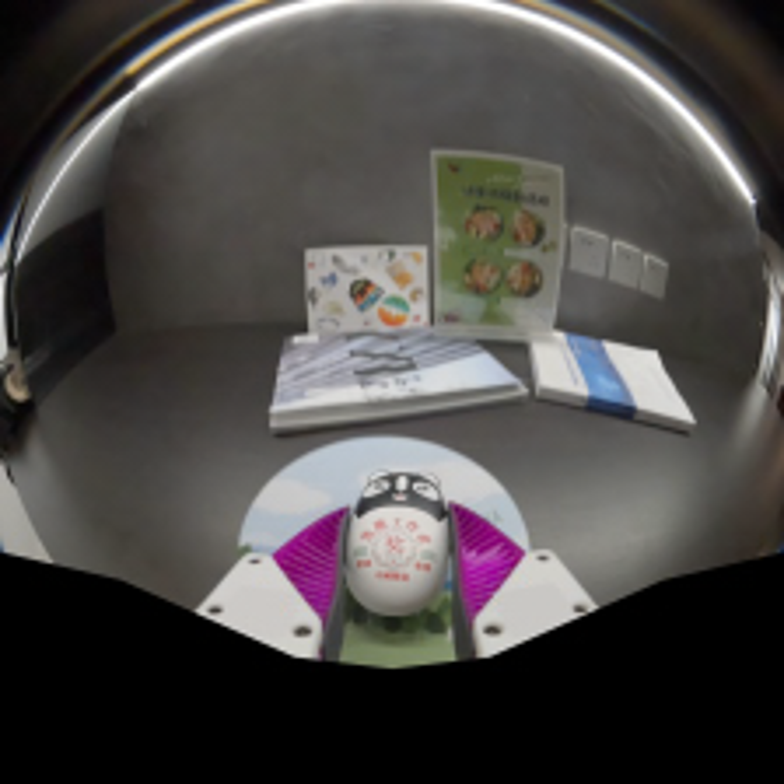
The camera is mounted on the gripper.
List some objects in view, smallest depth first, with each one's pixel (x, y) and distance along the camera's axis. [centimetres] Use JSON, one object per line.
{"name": "round printed mat", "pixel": [330, 477], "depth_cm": 25.5}
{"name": "white gray book", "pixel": [635, 383], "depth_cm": 36.6}
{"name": "white gray book", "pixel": [334, 379], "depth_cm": 37.5}
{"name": "green menu sign", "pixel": [498, 222], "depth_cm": 39.5}
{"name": "white wall socket", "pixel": [628, 264], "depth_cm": 44.8}
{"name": "white wall socket", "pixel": [589, 250], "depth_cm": 45.3}
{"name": "white illustrated card", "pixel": [383, 288], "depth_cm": 50.8}

